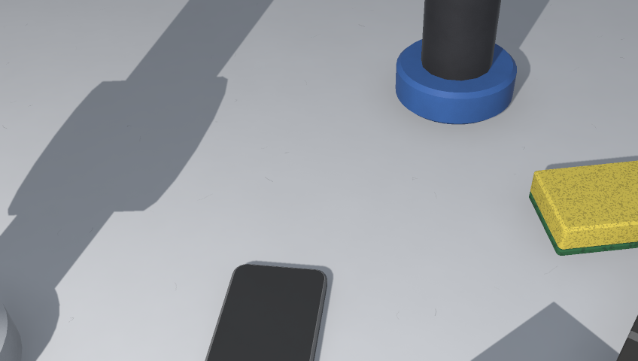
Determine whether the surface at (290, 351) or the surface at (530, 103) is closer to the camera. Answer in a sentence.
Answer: That would be the surface at (290, 351).
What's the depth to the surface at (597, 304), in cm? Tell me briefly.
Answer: Roughly 45.3 cm from the viewpoint.
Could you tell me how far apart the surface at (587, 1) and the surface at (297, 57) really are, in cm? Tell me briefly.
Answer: Somewhere around 34.9 cm.
